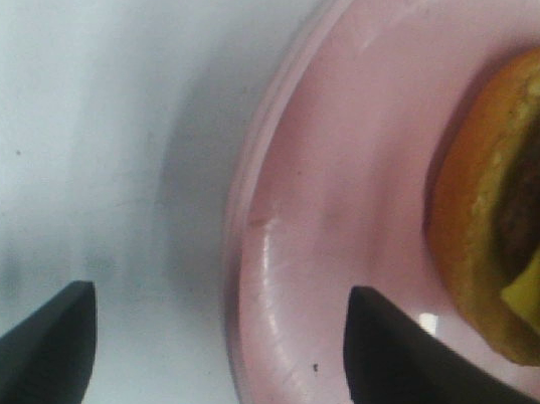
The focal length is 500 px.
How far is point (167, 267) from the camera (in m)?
0.14
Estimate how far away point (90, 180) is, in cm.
12.8
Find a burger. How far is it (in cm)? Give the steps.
Location: (493, 219)
Opposite edges: (487, 82), (487, 342)
Span in pixels = 342 − 82 = 260 px
Real span ≈ 7.4 cm
Distance from the camera = focal length × real span / span in pixels = 500 × 7.4 / 260 = 14.2 cm
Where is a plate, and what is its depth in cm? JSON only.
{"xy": [327, 219], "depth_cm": 14.4}
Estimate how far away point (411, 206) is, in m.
0.15
